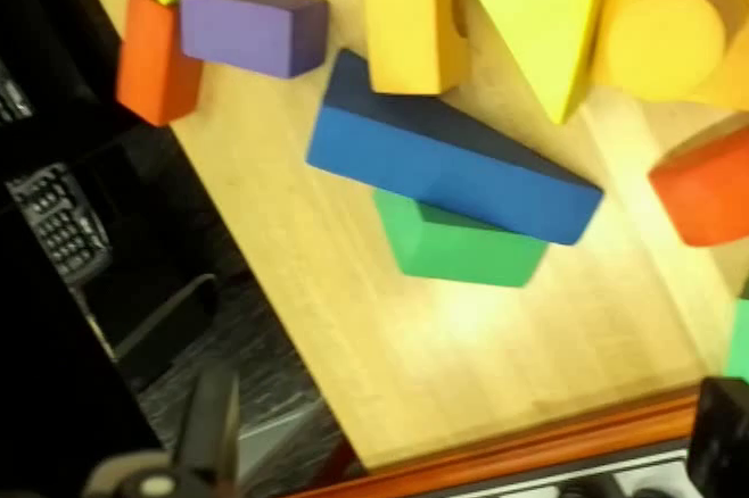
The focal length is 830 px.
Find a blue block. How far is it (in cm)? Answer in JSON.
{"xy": [401, 143], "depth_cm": 41.7}
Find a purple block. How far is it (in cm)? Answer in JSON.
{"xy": [254, 26], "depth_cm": 44.9}
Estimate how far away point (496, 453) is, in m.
0.526
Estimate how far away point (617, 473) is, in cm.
47.1
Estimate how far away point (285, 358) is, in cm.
203.7
